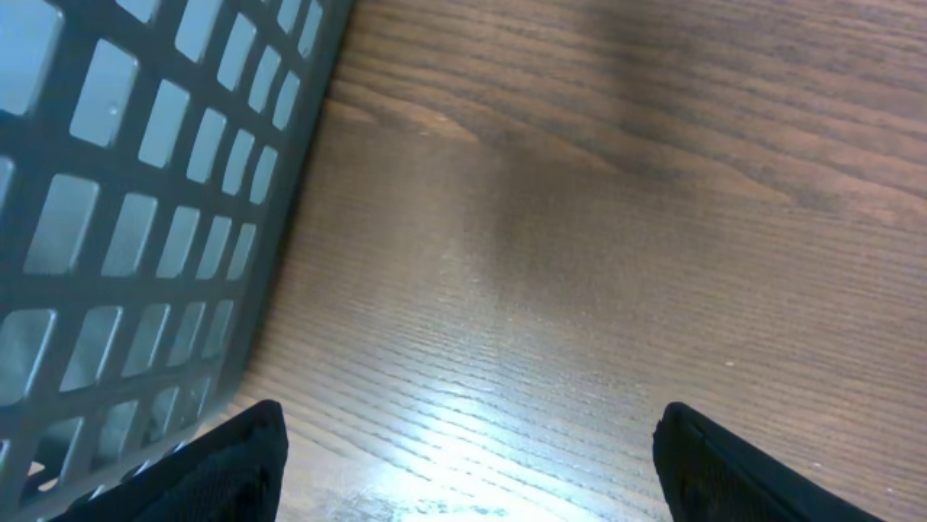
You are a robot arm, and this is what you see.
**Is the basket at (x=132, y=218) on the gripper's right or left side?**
Left.

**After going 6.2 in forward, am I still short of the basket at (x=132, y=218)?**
No.

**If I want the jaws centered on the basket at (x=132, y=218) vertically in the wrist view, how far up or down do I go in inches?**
Up 0.8 in.

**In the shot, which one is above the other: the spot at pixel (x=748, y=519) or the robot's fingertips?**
The robot's fingertips.

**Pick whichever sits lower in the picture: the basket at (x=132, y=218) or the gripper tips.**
The gripper tips.

